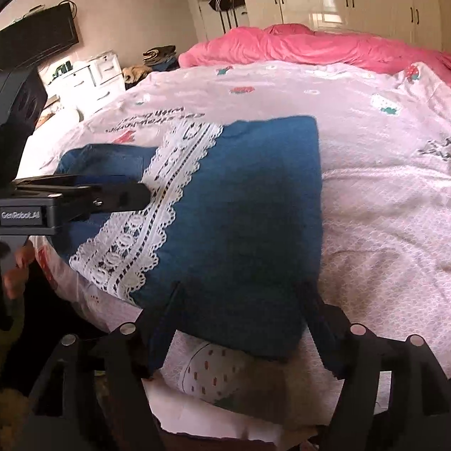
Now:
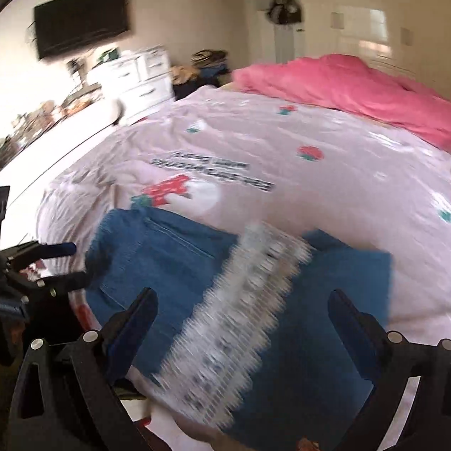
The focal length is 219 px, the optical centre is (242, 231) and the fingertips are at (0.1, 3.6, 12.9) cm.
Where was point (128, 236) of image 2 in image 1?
[76, 163]
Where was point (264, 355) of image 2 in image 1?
[179, 209]
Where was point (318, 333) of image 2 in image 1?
[236, 180]
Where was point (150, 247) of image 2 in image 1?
[91, 165]
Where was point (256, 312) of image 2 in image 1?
[172, 176]
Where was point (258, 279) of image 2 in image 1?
[174, 154]
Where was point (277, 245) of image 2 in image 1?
[193, 129]
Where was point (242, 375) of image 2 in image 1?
[157, 233]
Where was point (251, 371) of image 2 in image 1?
[165, 225]
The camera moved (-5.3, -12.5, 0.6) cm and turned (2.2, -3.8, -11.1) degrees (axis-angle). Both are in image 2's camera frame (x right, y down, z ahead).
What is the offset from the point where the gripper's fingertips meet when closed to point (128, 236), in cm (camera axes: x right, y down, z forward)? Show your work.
Match in image 1: (76, 163)
Lens distortion: too large to triangulate
Estimated depth ≈ 23.0 cm
Right of the camera ≈ -13.3 cm
Down from the camera ≈ 0.6 cm
From the fingertips = (right, down, depth) - fingertips = (-13.3, 0.6, 23.0) - (0.1, 3.6, 12.9) = (-13.4, -3.0, 10.1) cm
Between the fingers? no
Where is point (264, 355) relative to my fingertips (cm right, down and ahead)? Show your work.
Match in image 1: (179, 209)
Lens distortion: too large to triangulate
Estimated depth ≈ 16.5 cm
Right of the camera ≈ 1.8 cm
Down from the camera ≈ 10.7 cm
From the fingertips = (right, down, depth) - fingertips = (1.8, 10.7, 16.5) - (0.1, 3.6, 12.9) = (1.7, 7.1, 3.6) cm
Between the fingers? no
